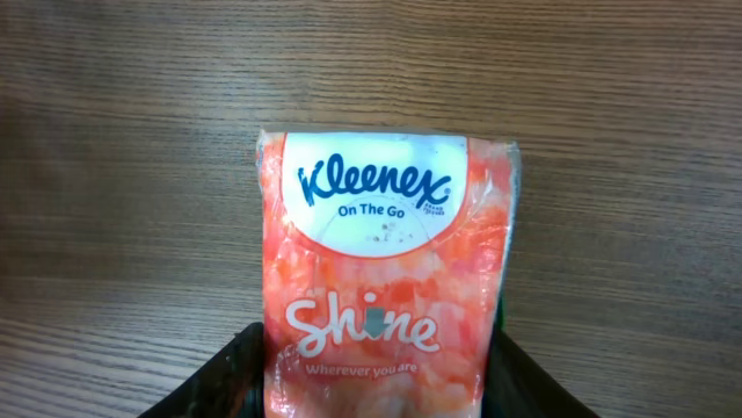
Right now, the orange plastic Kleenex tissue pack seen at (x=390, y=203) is 1.7 in from the gripper tips.
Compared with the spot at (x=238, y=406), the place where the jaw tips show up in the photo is higher.
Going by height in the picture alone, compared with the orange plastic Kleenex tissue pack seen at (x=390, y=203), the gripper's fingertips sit lower.
